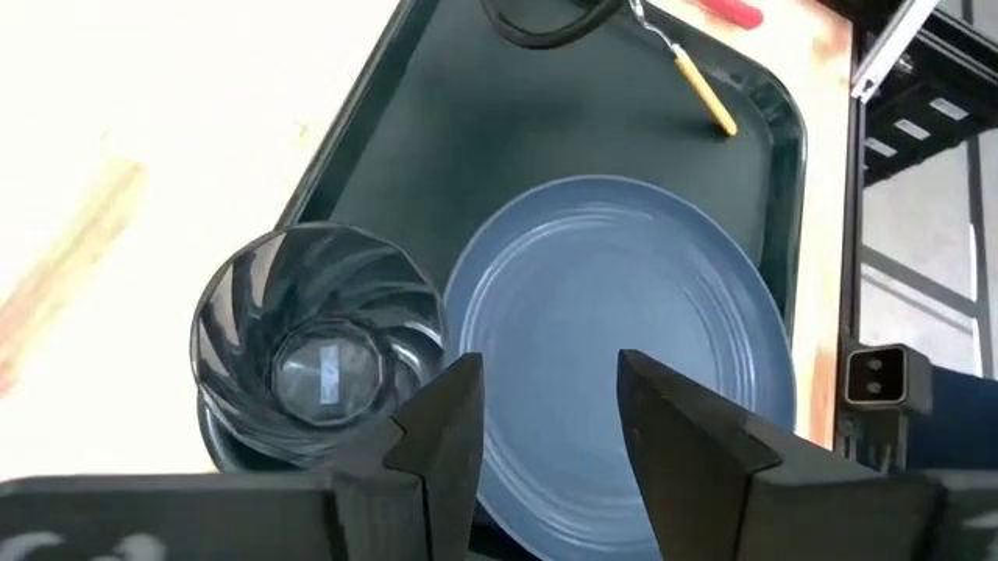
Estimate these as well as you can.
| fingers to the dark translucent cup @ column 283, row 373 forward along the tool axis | 14.0 centimetres |
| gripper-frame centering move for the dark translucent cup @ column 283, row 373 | Left 12.9 centimetres, down 8.0 centimetres |
